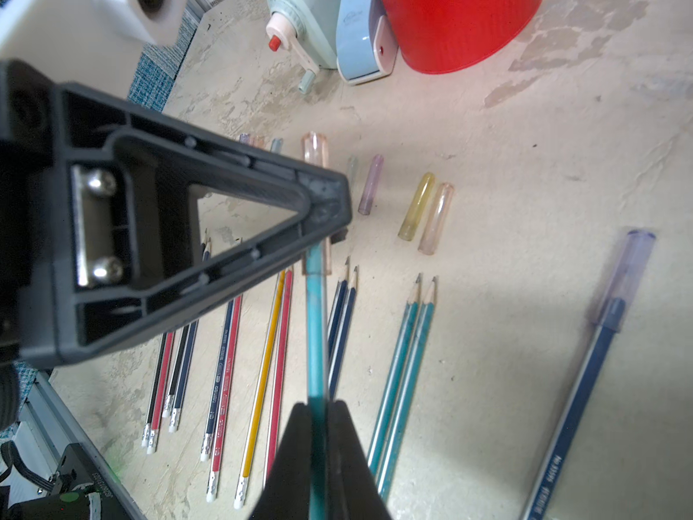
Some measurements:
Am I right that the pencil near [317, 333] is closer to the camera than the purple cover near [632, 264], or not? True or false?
true
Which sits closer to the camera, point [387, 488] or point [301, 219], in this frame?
point [301, 219]
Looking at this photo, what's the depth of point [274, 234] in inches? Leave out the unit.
3.6
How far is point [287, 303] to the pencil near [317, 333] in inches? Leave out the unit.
5.5
